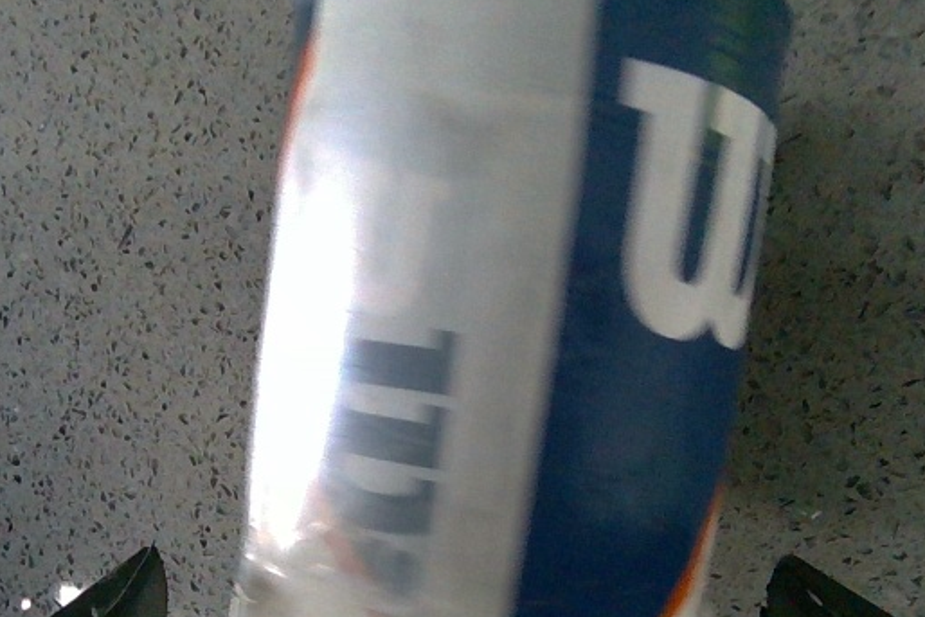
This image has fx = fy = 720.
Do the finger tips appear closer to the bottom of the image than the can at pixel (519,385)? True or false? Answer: true
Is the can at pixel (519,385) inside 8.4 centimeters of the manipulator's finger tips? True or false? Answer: true
